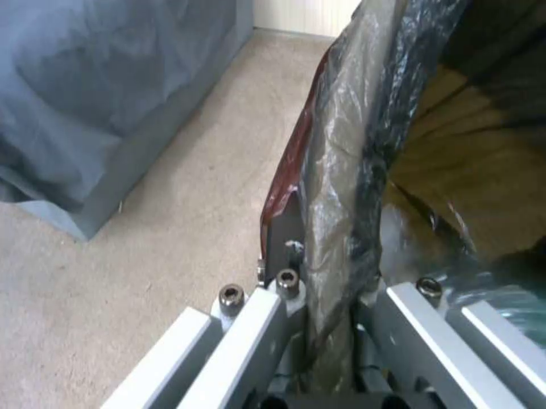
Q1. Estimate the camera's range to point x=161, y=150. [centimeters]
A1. approx. 69.7 centimeters

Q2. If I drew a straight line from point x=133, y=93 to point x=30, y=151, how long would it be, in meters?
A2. approx. 0.184 meters

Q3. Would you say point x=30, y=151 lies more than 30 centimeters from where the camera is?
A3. yes

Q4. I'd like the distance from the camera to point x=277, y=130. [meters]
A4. approx. 0.692 meters

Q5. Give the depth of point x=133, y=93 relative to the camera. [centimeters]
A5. approx. 52.2 centimeters

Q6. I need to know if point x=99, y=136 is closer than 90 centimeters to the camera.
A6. yes

